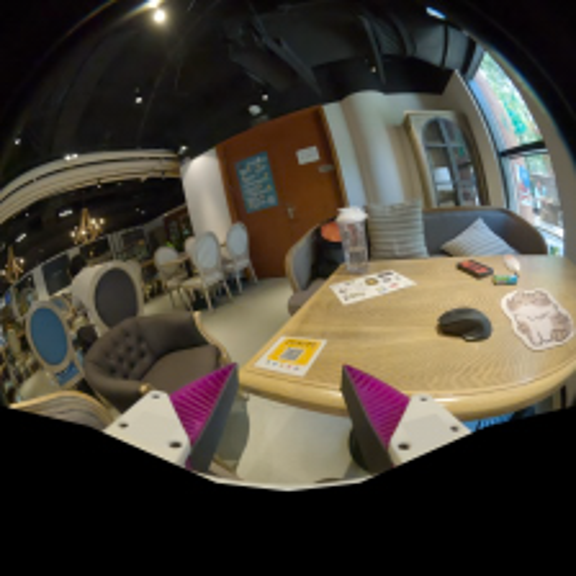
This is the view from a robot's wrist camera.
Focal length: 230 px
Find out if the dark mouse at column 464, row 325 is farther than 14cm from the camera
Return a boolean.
True
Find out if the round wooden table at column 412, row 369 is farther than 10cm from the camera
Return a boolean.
True
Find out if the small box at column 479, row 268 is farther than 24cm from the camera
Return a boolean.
True
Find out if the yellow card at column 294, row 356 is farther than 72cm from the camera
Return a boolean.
False
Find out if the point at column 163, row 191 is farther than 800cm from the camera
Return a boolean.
False
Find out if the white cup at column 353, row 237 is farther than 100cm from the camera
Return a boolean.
False
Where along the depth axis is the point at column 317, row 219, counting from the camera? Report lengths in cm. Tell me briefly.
It's 310.7cm away.
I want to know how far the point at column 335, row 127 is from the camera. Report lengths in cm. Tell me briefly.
Approximately 233.8cm.
